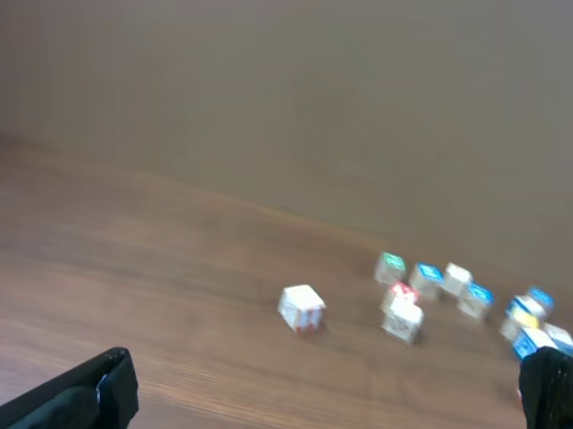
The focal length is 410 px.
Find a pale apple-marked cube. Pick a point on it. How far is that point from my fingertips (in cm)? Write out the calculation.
Where the fingertips would meet: at (332, 368), depth ~ 9.5 cm
Pale apple-marked cube: at (402, 323), depth ~ 42.7 cm
Ahead = object depth - fingertip depth = 42.7 - 9.5 = 33.2 cm
Right of the fingertips ~ 7.0 cm
Down from the fingertips ~ 7.0 cm
Distance = sqrt(ahead**2 + right**2 + down**2) = sqrt(33.2**2 + 7.0**2 + 7.0**2) = 34.6 cm
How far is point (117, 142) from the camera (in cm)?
59.7
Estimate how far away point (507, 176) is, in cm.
60.8
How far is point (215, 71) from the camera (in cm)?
55.2
